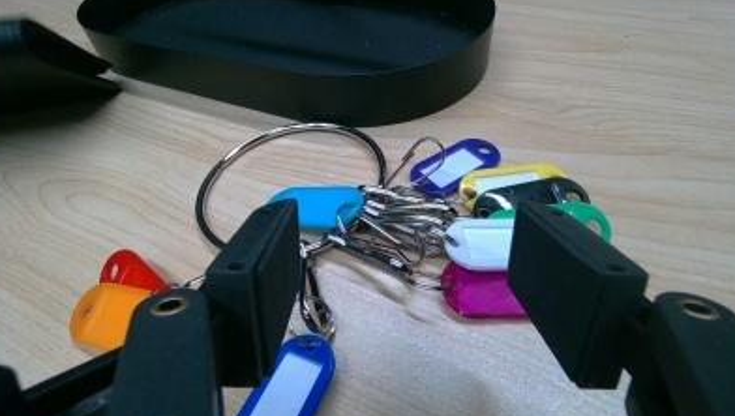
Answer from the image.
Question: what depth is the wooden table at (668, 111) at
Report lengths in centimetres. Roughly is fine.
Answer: Roughly 20 centimetres from the viewpoint.

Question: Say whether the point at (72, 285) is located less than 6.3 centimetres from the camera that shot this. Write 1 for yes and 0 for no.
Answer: 0

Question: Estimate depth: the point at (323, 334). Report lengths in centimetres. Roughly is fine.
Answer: About 13 centimetres.

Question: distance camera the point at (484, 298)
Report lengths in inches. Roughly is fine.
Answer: That's 5 inches.

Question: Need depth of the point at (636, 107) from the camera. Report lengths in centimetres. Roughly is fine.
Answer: 21 centimetres.

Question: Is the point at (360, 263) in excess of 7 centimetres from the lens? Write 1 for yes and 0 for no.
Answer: 1

